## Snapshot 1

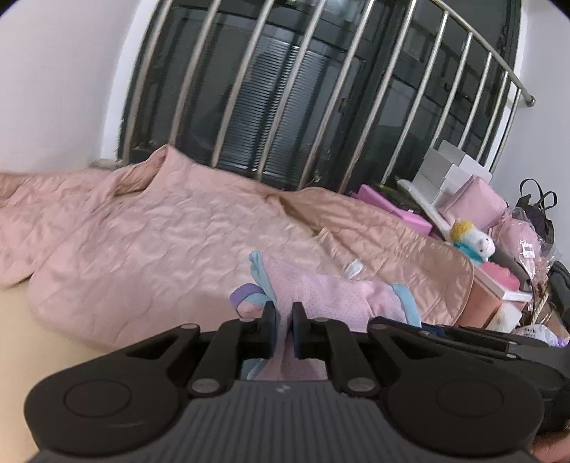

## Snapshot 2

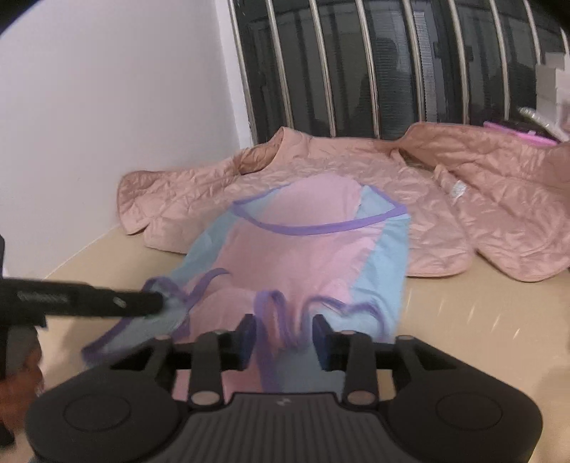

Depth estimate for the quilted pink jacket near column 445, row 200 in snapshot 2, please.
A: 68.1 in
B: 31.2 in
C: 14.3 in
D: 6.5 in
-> C
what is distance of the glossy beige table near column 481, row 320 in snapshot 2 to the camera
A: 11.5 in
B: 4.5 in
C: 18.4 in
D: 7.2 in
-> D
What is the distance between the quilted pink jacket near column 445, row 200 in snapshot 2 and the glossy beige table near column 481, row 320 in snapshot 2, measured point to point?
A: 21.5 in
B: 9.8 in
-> B
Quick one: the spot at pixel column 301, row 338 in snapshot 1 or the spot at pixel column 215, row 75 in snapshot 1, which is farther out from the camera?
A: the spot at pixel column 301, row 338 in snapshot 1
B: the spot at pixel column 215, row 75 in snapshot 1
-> B
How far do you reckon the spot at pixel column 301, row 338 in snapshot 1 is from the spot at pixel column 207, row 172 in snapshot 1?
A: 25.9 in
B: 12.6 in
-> A
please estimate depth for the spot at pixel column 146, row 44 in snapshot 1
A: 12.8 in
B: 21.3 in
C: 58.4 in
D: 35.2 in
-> B
